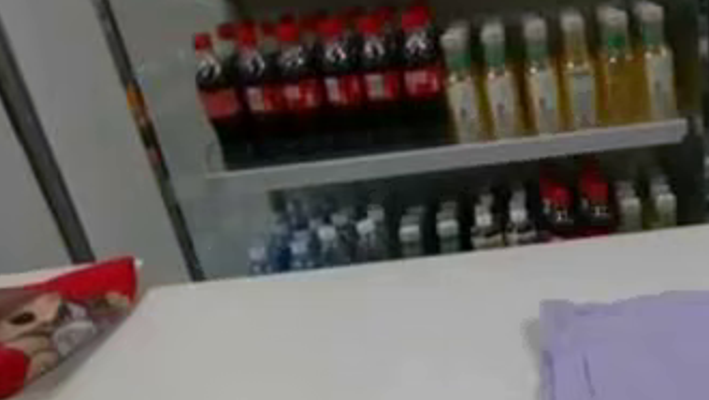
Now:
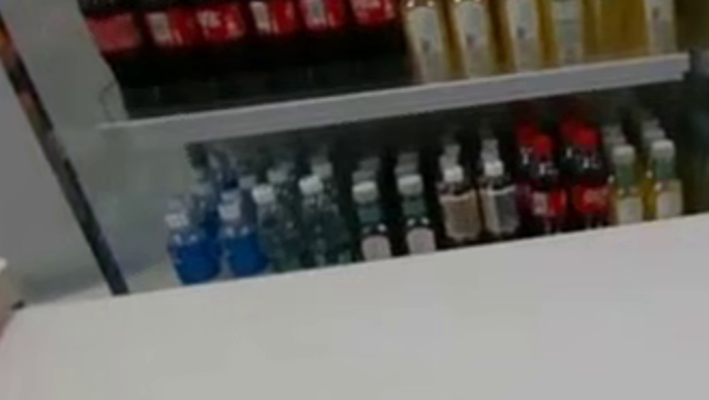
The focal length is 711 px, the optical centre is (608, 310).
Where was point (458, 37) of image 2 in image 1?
[491, 106]
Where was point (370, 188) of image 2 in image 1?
[415, 230]
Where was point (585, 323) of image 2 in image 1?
[496, 299]
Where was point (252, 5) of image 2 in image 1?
[326, 81]
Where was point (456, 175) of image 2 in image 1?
[486, 220]
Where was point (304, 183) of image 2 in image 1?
[360, 225]
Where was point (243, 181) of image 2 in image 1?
[312, 223]
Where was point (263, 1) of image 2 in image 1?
[335, 77]
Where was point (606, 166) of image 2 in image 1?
[616, 215]
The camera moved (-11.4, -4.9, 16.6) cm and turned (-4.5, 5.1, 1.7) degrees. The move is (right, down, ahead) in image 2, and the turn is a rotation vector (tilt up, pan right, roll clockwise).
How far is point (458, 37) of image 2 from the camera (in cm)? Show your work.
Same point in image 1: (491, 106)
Lens distortion: small
Without the rotation = (491, 106) rotated by (4.5, -5.1, -1.7) degrees = (414, 44)
Shift in x = 414 - 458 = -44 px
Pixels from centre = 414 - 608 = -194 px
Depth = (focal length * move right - pixels from centre * move ahead) / shift = (711 * (-11.4) - (-194) * 16.6) / (-44) = (-8105.4 - (-3220.4)) / (-44) = -4885 / (-44) = 111.0 cm
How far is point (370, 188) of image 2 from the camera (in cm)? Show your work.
Same point in image 1: (415, 230)
Lens distortion: small
Without the rotation = (415, 230) rotated by (4.5, -5.1, -1.7) degrees = (339, 177)
Shift in x = 339 - 370 = -31 px
Pixels from centre = 339 - 608 = -269 px
Depth = (focal length * move right - pixels from centre * move ahead) / shift = (711 * (-11.4) - (-269) * 16.6) / (-31) = (-8105.4 - (-4465.4)) / (-31) = -3640 / (-31) = 117.4 cm
